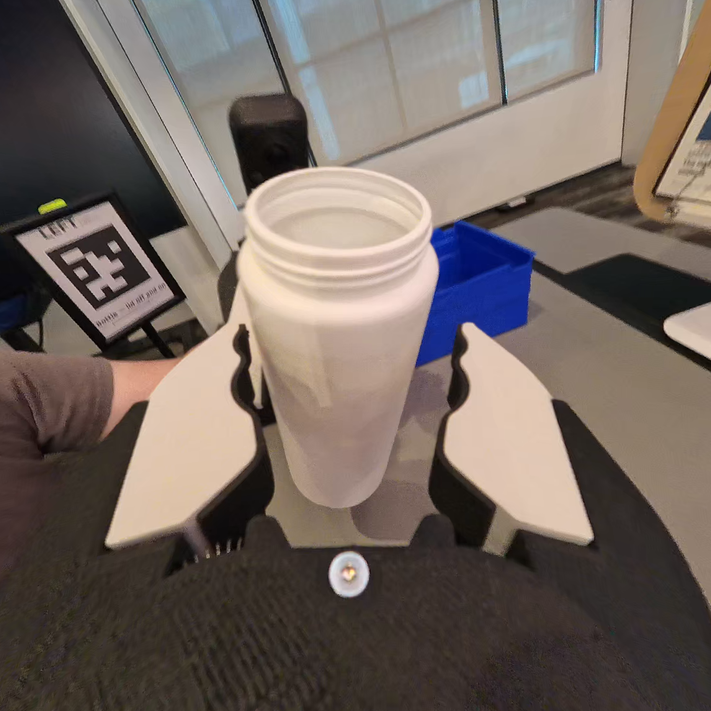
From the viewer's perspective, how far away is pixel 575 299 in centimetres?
45.7

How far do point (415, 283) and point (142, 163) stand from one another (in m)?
1.470

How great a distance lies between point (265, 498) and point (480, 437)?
5.1cm

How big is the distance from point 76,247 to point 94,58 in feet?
6.786

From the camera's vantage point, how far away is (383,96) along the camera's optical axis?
94.78 inches

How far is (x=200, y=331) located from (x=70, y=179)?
69.05 inches

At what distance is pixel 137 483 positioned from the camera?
0.069m

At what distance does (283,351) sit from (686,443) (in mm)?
338

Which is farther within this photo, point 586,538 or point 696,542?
point 696,542

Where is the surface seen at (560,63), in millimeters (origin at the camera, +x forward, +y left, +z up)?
(2431, -1547, 2219)

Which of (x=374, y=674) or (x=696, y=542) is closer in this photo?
(x=374, y=674)

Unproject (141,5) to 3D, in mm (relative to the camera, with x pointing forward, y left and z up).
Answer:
(1979, 1335, 2189)

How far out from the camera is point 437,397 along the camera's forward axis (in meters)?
0.404

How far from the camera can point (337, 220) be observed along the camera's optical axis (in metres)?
0.132

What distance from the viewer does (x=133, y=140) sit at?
3.693 ft

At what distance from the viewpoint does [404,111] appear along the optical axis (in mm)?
2474

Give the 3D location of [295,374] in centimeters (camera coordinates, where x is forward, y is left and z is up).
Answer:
(12.7, 2.3, -0.6)

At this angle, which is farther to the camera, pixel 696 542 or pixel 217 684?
pixel 696 542

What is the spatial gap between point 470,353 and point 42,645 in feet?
0.349

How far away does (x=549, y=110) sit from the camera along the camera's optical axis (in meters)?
2.538

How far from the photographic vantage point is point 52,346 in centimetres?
270.2
